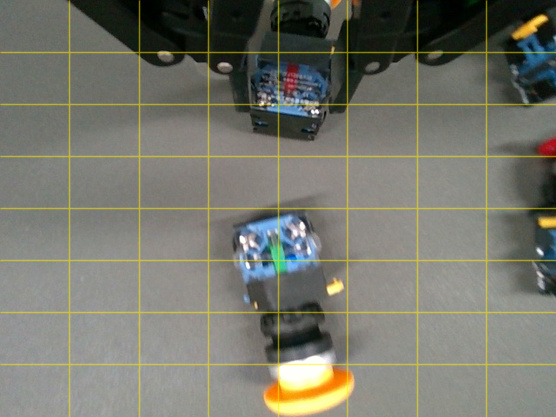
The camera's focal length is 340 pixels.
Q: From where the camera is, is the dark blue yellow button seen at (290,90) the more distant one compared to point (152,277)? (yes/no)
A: no
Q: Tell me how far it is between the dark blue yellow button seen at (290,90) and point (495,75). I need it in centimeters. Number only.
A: 12
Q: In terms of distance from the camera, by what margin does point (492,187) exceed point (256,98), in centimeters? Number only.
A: 3
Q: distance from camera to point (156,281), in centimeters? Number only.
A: 17
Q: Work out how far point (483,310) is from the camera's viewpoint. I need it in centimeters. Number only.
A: 16
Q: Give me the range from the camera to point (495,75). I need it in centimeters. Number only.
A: 18
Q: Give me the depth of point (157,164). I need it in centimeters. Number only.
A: 17
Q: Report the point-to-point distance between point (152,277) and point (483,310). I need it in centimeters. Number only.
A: 16
